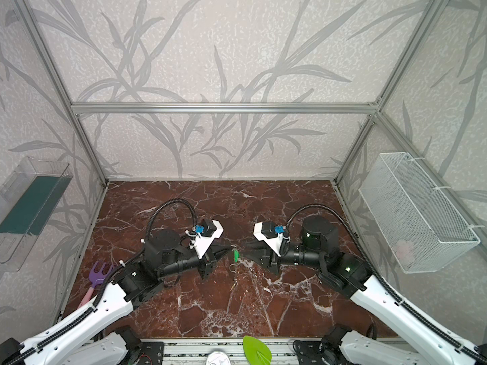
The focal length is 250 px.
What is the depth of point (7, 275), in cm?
69.7
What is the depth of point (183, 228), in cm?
106.0
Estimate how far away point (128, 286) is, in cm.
50.6
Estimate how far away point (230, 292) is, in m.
0.881
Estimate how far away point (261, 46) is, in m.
0.821
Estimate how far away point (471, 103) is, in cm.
64.9
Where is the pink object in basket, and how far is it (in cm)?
(405, 248), 75.1 cm
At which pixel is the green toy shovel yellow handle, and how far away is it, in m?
(256, 352), 0.744 m
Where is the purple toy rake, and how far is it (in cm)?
(95, 278), 90.0 cm
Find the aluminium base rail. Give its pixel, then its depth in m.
(158, 358), 0.744 m
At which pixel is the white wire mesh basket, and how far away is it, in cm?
(431, 234), 61.8 cm
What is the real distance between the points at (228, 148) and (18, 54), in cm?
79.6
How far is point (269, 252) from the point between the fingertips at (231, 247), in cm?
10.8
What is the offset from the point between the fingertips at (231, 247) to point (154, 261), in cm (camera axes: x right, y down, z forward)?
-17.0, 0.0, -14.7
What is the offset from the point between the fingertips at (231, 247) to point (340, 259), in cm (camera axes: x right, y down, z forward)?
22.6, 0.3, -11.9
